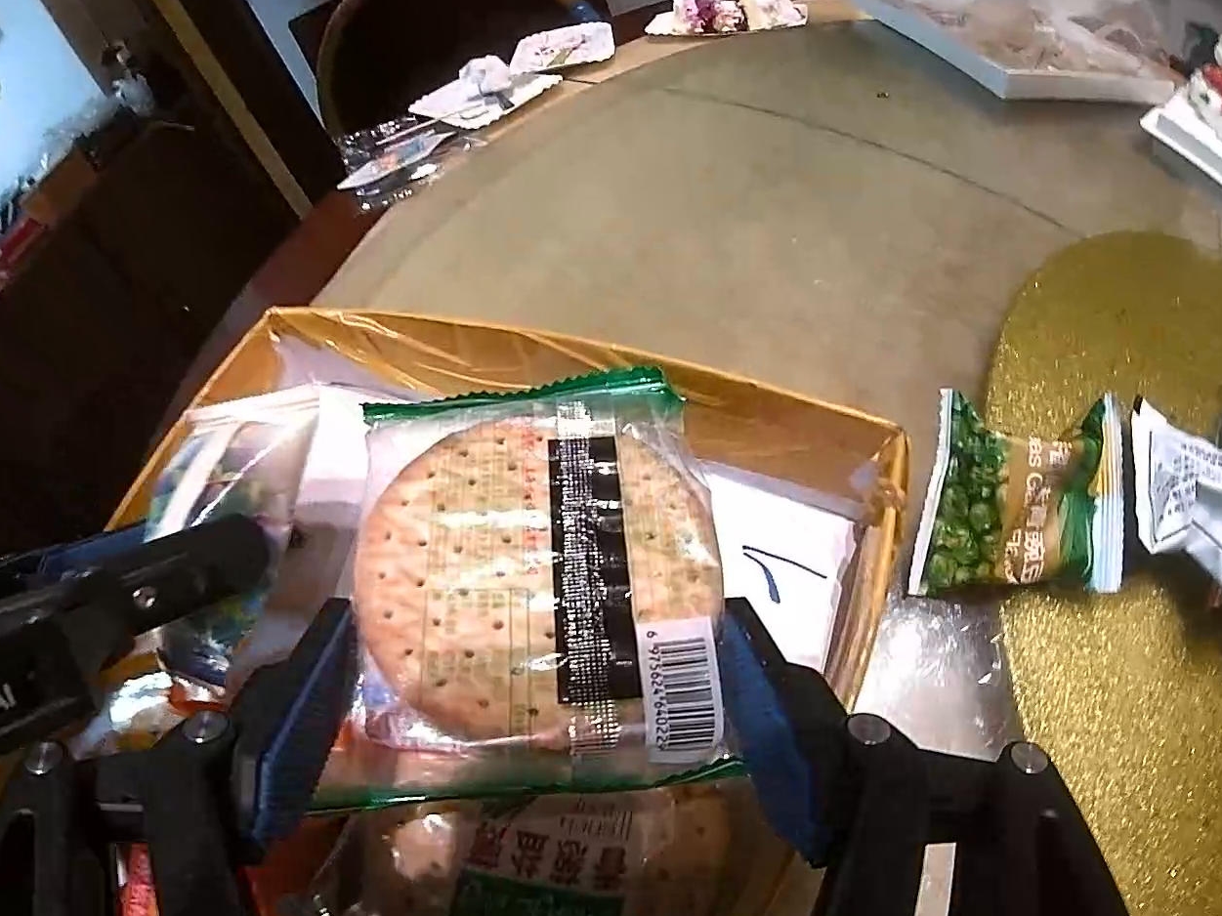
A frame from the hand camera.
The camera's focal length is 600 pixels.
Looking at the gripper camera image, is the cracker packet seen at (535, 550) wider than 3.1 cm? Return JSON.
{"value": true}
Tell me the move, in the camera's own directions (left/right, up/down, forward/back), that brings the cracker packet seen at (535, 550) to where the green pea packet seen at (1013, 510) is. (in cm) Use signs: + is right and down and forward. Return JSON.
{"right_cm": 11, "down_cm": -1, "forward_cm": 0}
